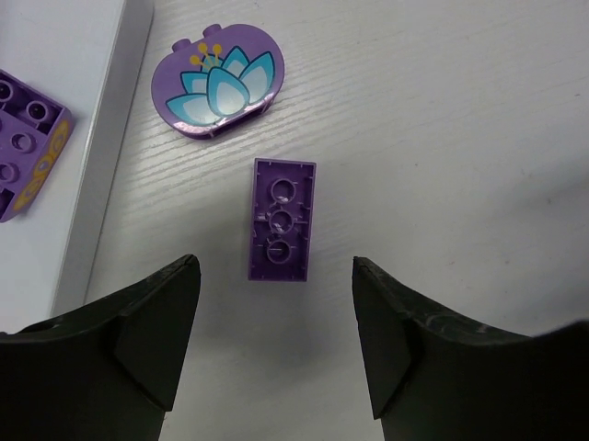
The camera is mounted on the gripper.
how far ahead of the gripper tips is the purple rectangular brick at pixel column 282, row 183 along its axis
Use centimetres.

approx. 5.4 centimetres

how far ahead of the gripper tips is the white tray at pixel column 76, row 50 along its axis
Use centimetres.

approx. 9.9 centimetres

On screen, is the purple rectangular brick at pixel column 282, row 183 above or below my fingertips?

above

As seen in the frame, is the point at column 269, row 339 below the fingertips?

yes

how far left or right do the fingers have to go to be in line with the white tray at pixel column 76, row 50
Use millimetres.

102 millimetres to the left

